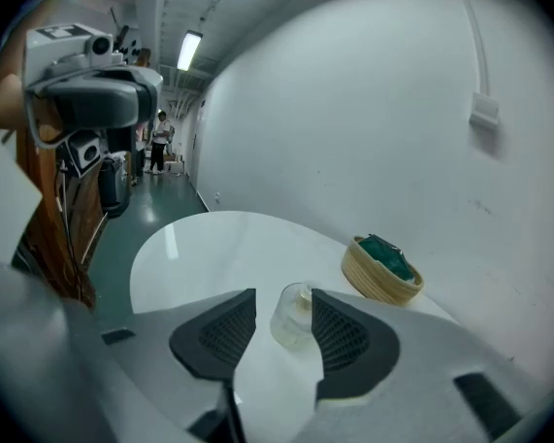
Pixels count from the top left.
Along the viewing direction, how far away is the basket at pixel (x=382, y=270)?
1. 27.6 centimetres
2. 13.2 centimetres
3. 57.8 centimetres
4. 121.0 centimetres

1

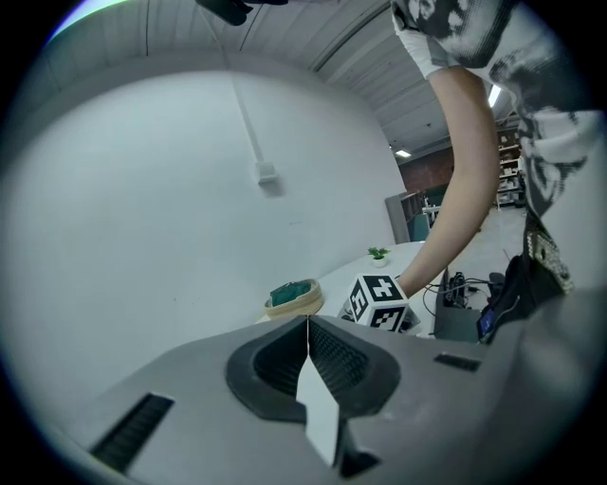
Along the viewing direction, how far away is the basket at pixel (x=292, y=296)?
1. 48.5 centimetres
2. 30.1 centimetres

1

